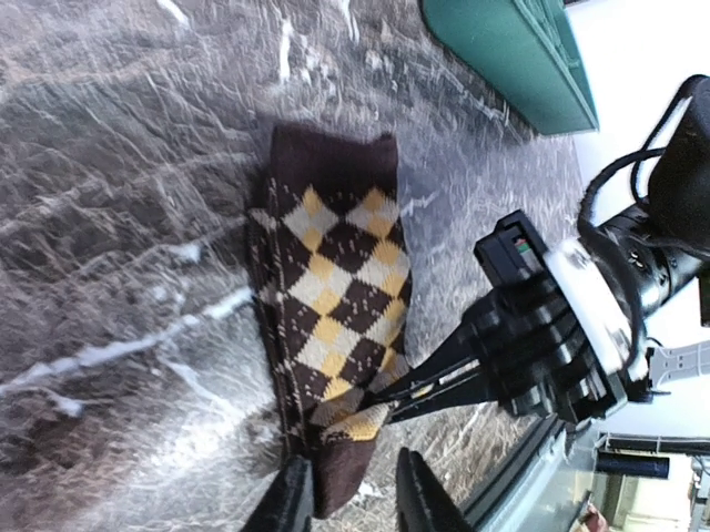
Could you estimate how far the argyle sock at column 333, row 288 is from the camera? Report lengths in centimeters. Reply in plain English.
The distance from the camera to the argyle sock at column 333, row 288 is 16.9 centimeters.
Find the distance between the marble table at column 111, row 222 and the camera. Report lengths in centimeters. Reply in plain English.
The distance between the lens and the marble table at column 111, row 222 is 11.3 centimeters.
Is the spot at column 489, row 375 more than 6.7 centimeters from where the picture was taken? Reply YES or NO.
YES
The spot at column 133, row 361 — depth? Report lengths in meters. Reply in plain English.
The estimated depth of the spot at column 133, row 361 from the camera is 0.115 meters.
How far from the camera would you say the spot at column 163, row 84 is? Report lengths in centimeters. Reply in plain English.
The spot at column 163, row 84 lies at roughly 12.7 centimeters from the camera.
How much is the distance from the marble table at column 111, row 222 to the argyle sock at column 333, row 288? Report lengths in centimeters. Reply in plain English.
The vector from the marble table at column 111, row 222 to the argyle sock at column 333, row 288 has a length of 9.7 centimeters.
